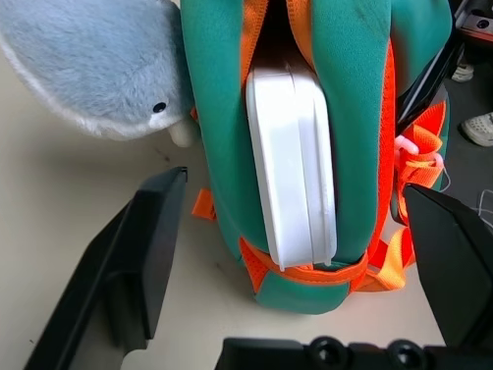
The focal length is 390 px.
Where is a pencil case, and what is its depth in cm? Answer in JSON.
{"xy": [290, 164], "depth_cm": 14.7}
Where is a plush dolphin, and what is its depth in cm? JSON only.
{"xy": [82, 63], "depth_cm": 14.0}
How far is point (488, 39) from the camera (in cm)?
23.0
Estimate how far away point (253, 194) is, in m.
0.167
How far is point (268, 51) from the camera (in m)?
0.156
